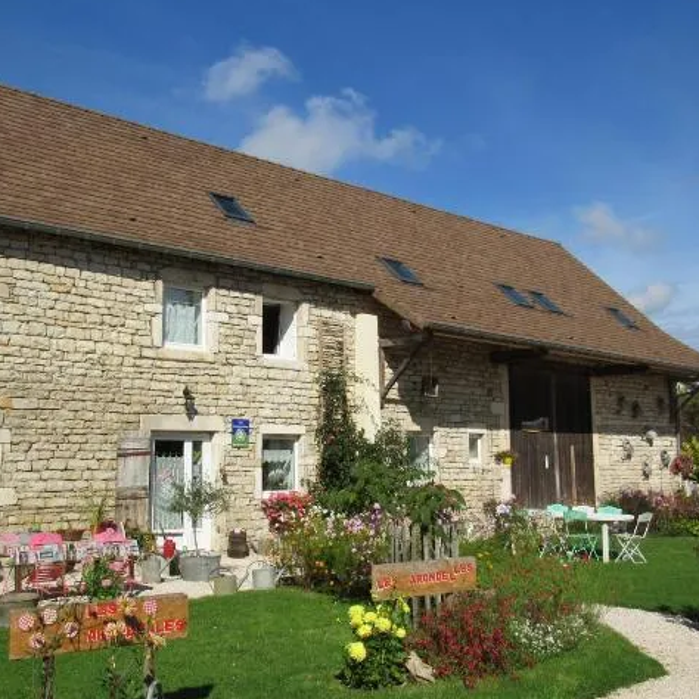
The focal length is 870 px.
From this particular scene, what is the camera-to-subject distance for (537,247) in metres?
22.8

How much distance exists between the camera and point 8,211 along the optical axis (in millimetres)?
10782

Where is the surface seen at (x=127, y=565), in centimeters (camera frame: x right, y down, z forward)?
(-217, 211, 838)

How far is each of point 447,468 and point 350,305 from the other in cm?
349

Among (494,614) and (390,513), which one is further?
(390,513)

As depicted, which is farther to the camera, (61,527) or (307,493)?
(307,493)

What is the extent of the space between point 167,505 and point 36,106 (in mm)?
6975

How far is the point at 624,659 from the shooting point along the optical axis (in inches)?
267

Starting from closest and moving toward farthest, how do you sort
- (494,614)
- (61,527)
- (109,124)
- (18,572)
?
(494,614) < (18,572) < (61,527) < (109,124)

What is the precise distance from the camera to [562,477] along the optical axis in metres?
18.1

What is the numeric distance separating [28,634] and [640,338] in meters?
18.2

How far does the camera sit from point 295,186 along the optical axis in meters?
17.3

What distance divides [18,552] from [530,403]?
11698 mm

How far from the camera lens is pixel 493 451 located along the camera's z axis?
16.7 metres

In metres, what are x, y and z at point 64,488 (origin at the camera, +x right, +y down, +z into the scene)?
(-3.62, 1.77, 10.89)

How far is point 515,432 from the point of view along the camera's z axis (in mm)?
17246

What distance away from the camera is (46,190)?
1185cm

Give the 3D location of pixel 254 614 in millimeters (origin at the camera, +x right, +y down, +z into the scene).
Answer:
(-910, 2533, 8225)

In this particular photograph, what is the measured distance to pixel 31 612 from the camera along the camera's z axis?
4477 mm

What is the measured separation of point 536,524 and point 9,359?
27.1 ft

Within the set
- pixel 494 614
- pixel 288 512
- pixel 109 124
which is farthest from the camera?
pixel 109 124

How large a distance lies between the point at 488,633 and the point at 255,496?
6.98m
